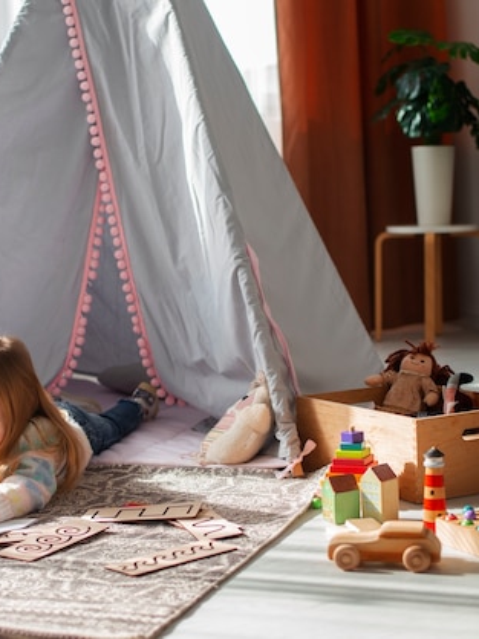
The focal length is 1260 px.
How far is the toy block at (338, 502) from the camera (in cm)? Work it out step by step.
Endpoints: (340, 474), (340, 524)
Real size ≈ 8.8 cm
Size in the image = 524 - 474 = 50 px
Distance = focal length × real size / size in the image = 1260 × 8.8 / 50 = 221.8 cm
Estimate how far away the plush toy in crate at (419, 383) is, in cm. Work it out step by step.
Endpoints: (366, 379), (472, 378)
Real size ≈ 22.5 cm
Size in the image = √((472 - 366)² + (379 - 378)²) = 106 px
Distance = focal length × real size / size in the image = 1260 × 22.5 / 106 = 267.5 cm
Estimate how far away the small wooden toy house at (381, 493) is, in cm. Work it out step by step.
Endpoints: (381, 463), (381, 523)
Real size ≈ 10.3 cm
Size in the image = 523 - 463 = 60 px
Distance = focal length × real size / size in the image = 1260 × 10.3 / 60 = 216.3 cm
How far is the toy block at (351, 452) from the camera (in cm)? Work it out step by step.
Endpoints: (335, 454), (371, 453)
Real size ≈ 6.8 cm
Size in the image = √((371 - 335)² + (454 - 453)²) = 36 px
Distance = focal length × real size / size in the image = 1260 × 6.8 / 36 = 238.0 cm
